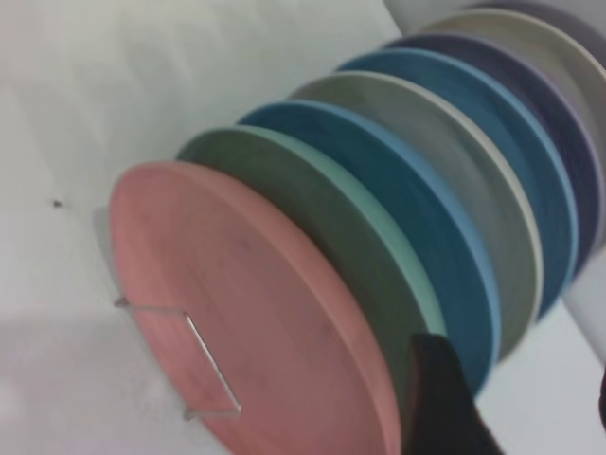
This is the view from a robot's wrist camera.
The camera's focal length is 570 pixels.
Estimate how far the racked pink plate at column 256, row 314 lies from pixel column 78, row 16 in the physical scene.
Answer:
around 248 millimeters
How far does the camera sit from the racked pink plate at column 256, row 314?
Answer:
around 274 millimeters
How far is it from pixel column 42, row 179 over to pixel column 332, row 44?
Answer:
around 260 millimeters
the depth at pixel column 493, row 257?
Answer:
around 259 millimeters
